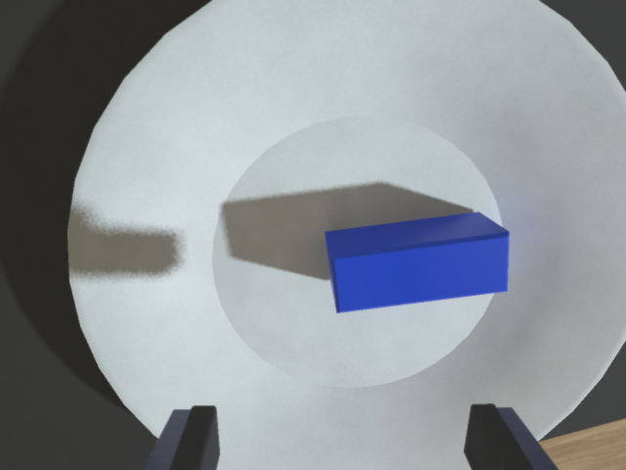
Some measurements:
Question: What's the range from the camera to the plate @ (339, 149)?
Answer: around 5.8 inches

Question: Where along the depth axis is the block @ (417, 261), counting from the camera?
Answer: around 5.3 inches

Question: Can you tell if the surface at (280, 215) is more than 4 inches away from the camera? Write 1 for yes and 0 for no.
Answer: 1

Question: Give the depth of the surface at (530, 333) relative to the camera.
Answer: around 6.6 inches

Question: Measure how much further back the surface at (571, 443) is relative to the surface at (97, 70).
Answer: around 35.3 inches

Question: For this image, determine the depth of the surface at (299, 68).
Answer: around 5.2 inches

